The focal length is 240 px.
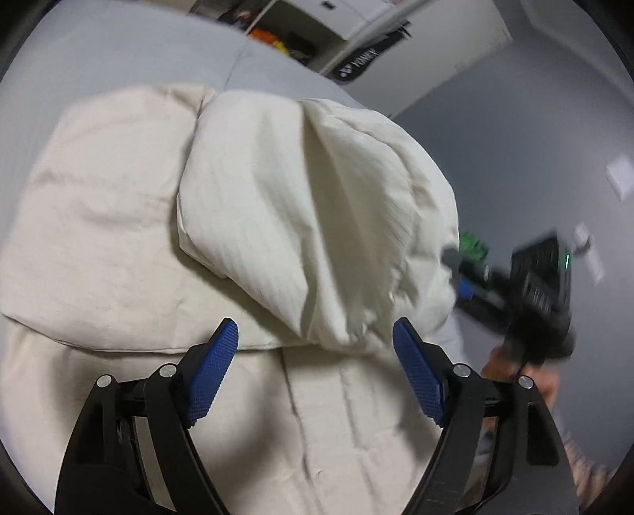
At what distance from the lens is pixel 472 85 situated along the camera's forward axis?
1340mm

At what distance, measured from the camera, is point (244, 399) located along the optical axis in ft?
0.482

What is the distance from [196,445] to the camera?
0.102 m

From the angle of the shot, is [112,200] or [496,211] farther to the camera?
[496,211]

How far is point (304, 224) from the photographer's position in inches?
6.06

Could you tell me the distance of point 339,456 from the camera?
160 mm

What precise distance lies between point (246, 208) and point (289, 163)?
0.149ft

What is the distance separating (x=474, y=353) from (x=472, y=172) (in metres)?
1.196

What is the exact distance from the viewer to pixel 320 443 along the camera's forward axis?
159 millimetres

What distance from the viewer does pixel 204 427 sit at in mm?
114

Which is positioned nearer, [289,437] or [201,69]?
[289,437]

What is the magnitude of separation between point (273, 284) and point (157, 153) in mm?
167

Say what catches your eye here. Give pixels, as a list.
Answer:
- blue-grey wall [515, 139]
- large cream-white garment [119, 222]

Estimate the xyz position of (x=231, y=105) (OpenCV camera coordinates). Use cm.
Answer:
(-6.6, -12.0, 15.2)

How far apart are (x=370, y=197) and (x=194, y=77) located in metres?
0.403

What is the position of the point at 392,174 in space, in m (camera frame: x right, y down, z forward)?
(0.048, -0.055, 0.143)

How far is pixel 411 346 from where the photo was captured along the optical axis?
9.0cm

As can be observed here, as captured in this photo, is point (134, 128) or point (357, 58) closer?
point (134, 128)
